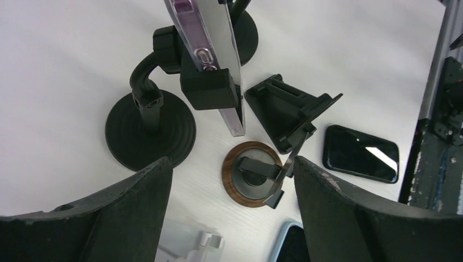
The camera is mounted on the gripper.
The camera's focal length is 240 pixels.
If the gripper moved sideways into the phone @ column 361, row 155, which side of the gripper, left or right, would trail behind the contact, as the camera sees it?
Answer: Left
Is the gripper's left side, from the camera's view, the side facing the phone?
Answer: No
